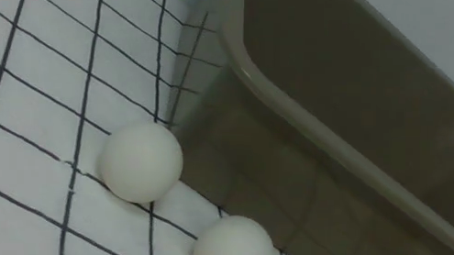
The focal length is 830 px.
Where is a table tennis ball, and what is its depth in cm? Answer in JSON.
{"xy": [141, 158], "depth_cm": 39.8}
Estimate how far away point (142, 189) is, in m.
0.399
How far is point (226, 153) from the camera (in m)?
0.436
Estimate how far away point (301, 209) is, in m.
0.457
